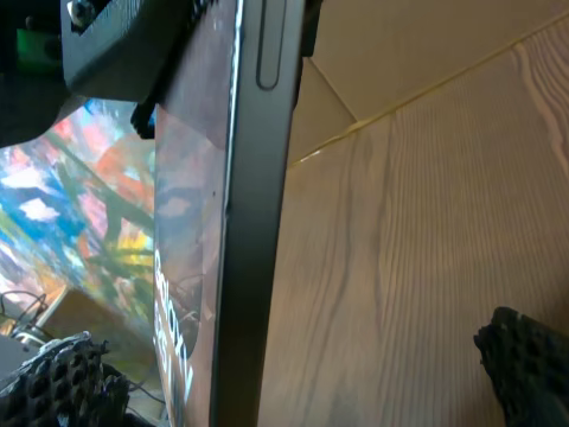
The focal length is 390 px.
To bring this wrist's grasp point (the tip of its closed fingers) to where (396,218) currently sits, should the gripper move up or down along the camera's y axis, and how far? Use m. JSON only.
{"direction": "up", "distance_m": 0.028}

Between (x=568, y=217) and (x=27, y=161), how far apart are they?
48.86 inches

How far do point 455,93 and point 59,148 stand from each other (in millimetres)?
955

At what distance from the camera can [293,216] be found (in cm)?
64.9

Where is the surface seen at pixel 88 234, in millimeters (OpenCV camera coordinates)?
(-648, 68, 1257)

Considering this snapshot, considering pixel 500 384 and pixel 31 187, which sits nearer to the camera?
pixel 500 384

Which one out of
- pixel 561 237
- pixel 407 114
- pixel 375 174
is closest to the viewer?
pixel 561 237

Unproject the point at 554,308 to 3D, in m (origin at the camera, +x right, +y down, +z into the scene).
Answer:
(0.194, 0.069, 0.278)

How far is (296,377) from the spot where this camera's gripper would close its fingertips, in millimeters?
335

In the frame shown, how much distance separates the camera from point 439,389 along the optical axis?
11.56 inches

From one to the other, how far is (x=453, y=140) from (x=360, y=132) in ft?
0.725

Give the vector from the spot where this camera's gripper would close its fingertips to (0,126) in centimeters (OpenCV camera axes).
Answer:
(-13.4, -7.6, 8.5)

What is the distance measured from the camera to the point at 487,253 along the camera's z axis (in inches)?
13.65

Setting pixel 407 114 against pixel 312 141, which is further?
pixel 312 141

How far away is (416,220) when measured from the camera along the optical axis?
1.438 feet

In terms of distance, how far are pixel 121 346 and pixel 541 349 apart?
2.021 meters

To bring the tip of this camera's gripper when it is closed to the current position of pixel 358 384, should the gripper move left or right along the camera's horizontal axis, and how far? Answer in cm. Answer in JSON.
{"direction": "right", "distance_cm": 6.8}

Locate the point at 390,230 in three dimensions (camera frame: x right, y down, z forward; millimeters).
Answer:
(125, 20, 457)

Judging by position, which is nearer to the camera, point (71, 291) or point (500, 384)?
point (500, 384)

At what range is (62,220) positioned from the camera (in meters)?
1.242

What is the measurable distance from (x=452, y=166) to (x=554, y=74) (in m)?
0.157

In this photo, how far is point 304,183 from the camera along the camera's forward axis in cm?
70.8

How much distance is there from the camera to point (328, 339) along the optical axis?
1.331 feet

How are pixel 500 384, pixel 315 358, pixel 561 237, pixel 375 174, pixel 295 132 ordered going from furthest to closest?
pixel 295 132, pixel 375 174, pixel 315 358, pixel 561 237, pixel 500 384

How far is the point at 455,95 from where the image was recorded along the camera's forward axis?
22.09 inches

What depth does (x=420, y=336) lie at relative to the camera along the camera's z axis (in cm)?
33.6

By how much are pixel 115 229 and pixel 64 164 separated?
0.250m
